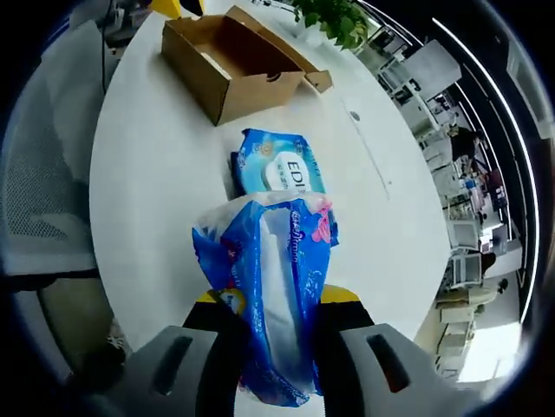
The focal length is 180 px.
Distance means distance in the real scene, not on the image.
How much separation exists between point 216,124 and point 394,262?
0.448 meters

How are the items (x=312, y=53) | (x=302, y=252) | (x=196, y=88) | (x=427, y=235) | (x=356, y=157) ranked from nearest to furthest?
(x=302, y=252) → (x=196, y=88) → (x=356, y=157) → (x=427, y=235) → (x=312, y=53)

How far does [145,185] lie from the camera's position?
0.183 m

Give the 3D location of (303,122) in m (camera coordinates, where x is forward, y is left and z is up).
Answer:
(0.335, -0.051, 0.163)

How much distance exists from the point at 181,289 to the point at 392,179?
1.727 ft

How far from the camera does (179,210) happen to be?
197 mm

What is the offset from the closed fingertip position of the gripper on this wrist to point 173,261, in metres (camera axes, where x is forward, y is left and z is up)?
(0.050, 0.130, -0.008)

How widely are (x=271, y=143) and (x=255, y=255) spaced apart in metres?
0.184

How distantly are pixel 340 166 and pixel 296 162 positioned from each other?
0.140 m

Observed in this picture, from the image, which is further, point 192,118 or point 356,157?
point 356,157

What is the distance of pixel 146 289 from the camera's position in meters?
0.151

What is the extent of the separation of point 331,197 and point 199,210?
0.695 ft

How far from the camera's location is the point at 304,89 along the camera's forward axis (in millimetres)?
380

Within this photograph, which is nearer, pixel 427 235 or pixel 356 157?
pixel 356 157

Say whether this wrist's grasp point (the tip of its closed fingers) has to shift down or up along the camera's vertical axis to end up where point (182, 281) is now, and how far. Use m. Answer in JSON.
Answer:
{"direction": "down", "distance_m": 0.031}

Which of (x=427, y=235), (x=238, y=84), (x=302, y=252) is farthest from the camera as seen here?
(x=427, y=235)

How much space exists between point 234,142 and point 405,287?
49.6cm

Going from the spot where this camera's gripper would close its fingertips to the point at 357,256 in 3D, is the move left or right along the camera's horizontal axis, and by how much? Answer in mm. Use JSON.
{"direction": "right", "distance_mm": 130}

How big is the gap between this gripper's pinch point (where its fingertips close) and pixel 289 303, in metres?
0.057

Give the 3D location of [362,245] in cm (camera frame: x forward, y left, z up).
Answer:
(30.7, -15.4, -7.4)

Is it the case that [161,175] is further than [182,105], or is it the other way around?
[182,105]

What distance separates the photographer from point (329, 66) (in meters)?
0.522

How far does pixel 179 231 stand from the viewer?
190mm

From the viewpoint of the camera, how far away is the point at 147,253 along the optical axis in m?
0.165

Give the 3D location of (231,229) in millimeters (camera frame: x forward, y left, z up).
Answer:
(89, 24, -12)

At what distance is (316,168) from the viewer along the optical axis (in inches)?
10.13

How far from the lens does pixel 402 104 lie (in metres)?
2.141
